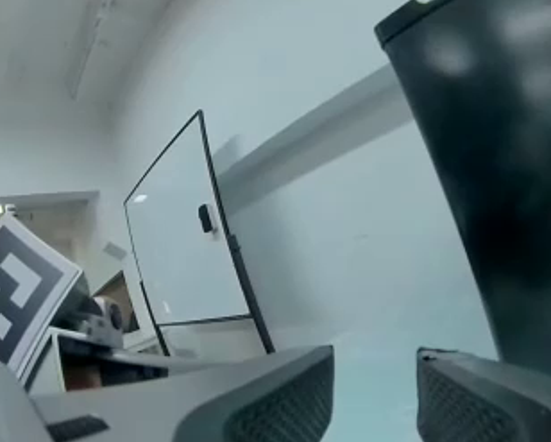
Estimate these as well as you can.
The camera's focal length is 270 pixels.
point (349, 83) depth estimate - 32.7 inches
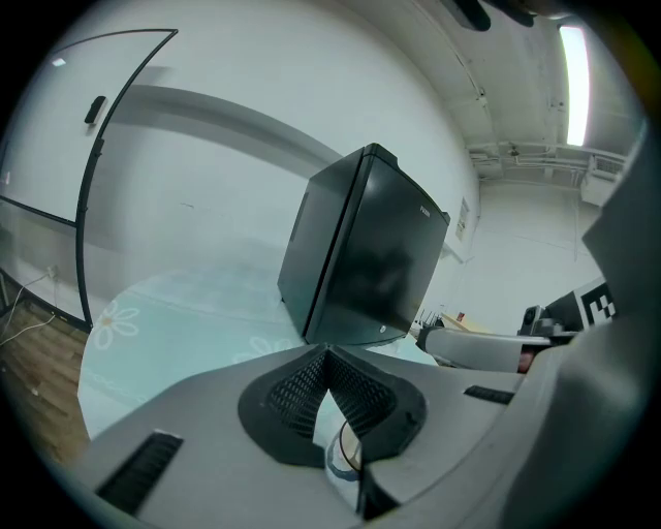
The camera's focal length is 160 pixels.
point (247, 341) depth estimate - 11.9 inches
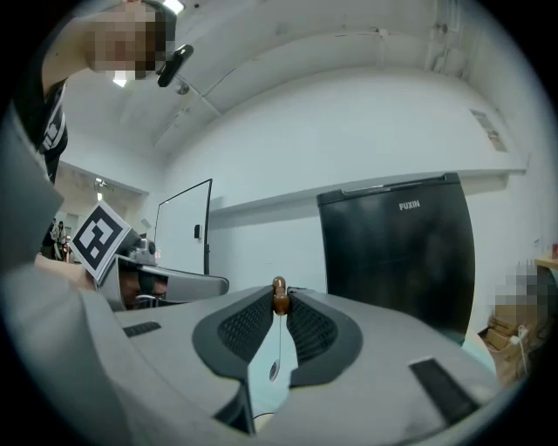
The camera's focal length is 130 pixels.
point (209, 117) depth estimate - 65.8 inches
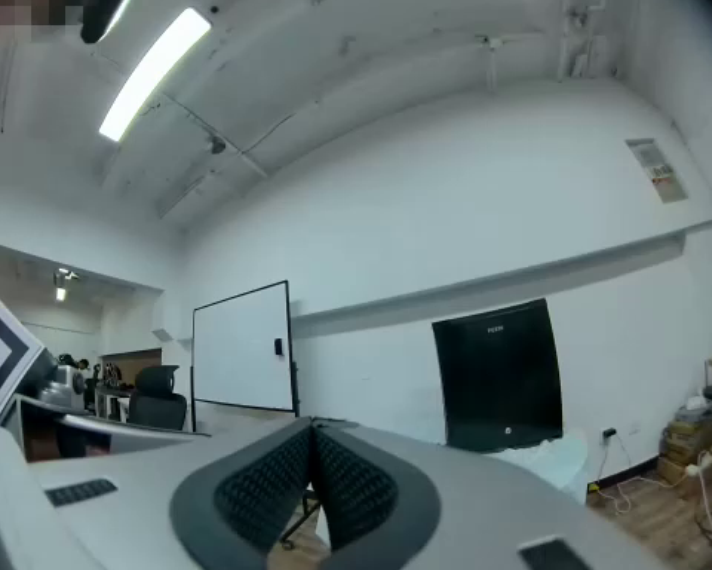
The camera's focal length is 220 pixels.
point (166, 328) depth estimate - 83.8 inches
